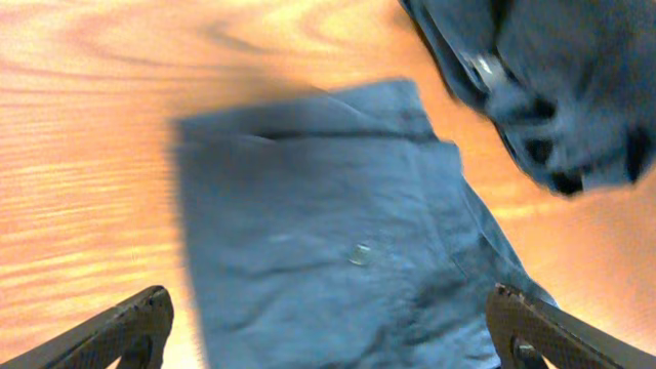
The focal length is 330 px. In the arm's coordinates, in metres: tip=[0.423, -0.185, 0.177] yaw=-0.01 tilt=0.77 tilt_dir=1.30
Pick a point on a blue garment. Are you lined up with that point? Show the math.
Blue garment: pixel (352, 254)
Where the gripper would land if it went straight down: (278, 290)
Gap right in the image ≈ 0.055 m
Gap up in the image ≈ 0.026 m
Image right, in the arm's axes = (cos(yaw), sin(yaw)) = (cos(-0.01), sin(-0.01)) = (1.000, -0.010)
Image up, in the arm's axes = (-sin(yaw), cos(yaw)) = (0.010, 1.000)
Move = gap right · image right + gap up · image up = 0.055 · (1.000, -0.010) + 0.026 · (0.010, 1.000) = (0.055, 0.025) m
New position = tip + move = (0.423, -0.185) + (0.055, 0.025) = (0.478, -0.160) m
Distance to move = √(0.055² + 0.025²) = 0.060 m
Lined up (within 0.02 m)? 0.060 ≥ 0.02, so no
